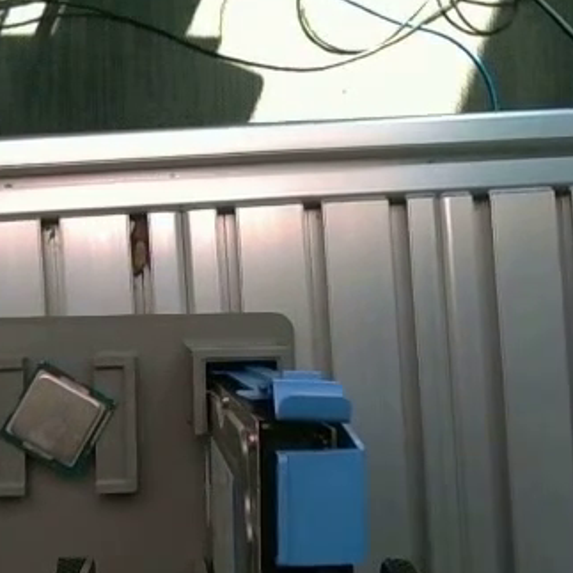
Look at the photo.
**Question:** Which way must the processor chip move to reach the gray tray at <167, 339>, left or right?
**Answer:** right

**Question:** Does the processor chip span more than 2 cm in width? True or false?
**Answer:** true

